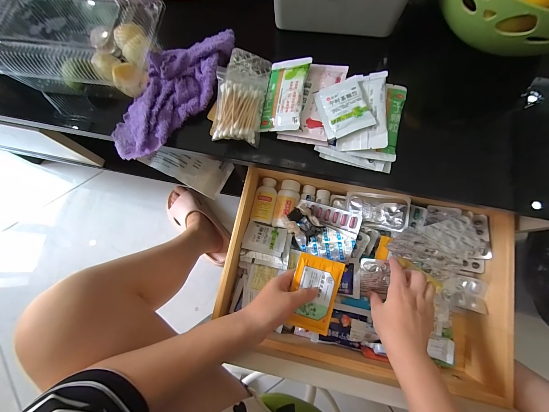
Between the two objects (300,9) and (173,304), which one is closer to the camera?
(300,9)

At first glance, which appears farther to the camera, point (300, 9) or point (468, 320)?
point (468, 320)

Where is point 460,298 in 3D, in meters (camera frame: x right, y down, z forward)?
(0.311, 0.154, 0.411)

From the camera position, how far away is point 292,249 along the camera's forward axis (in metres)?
0.455

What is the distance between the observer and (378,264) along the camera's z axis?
16.55 inches

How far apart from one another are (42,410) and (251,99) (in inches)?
14.92

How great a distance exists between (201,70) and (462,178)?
47.8cm

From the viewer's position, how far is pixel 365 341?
1.294 feet

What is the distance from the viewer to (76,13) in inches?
12.16

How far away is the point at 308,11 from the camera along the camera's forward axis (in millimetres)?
341

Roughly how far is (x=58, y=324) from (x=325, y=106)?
0.409 metres

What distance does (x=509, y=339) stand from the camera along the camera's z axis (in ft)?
1.175

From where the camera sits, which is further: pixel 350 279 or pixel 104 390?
pixel 350 279

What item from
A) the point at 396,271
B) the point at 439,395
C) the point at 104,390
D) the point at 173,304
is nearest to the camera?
the point at 104,390

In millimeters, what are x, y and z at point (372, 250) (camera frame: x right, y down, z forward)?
(177, 80, 443)

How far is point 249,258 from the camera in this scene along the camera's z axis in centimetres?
44.4

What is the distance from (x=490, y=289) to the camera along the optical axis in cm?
40.3

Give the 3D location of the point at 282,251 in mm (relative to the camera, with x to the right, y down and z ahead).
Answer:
(14, 81, 442)

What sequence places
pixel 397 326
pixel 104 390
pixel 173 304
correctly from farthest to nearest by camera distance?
pixel 173 304, pixel 397 326, pixel 104 390

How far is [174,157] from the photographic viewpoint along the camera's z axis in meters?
0.491

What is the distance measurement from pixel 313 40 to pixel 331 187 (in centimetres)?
24.7

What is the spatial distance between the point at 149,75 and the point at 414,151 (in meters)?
0.469

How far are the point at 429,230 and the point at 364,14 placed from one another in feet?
1.132
